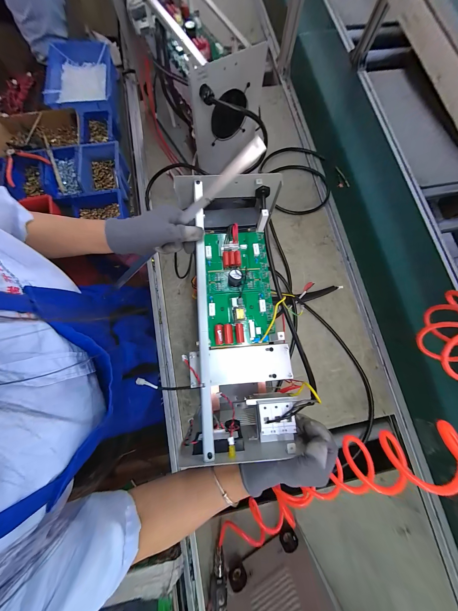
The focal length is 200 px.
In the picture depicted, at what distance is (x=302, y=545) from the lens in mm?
455

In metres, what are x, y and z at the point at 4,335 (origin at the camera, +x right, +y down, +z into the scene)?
(-0.192, 0.026, 0.170)

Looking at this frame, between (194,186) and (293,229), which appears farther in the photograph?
(293,229)

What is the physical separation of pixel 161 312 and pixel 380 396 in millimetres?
705

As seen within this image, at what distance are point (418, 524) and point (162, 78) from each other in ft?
4.75

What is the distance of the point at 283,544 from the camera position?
457 millimetres

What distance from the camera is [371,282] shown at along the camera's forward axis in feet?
2.31

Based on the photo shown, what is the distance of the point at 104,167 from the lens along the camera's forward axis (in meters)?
0.67

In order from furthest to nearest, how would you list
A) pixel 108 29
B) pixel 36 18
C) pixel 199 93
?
pixel 108 29, pixel 36 18, pixel 199 93

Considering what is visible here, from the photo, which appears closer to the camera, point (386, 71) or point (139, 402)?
point (139, 402)

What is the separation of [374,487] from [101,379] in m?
0.41

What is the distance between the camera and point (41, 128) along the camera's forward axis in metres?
0.69

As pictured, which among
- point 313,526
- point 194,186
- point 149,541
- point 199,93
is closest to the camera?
point 149,541

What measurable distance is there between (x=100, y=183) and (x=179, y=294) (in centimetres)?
46.1

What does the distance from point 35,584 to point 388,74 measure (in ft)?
5.62

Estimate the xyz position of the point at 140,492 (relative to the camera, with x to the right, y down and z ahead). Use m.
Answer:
(-0.136, 0.286, 0.304)

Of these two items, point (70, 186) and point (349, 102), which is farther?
point (349, 102)

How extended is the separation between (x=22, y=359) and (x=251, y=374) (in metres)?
0.29

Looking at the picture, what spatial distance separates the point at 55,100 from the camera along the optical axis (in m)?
0.67

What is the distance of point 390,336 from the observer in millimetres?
612

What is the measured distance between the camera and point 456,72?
1.191 ft

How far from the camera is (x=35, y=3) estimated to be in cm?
77.4

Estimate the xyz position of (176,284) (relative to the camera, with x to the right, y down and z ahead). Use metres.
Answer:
(-0.166, -0.068, 0.632)
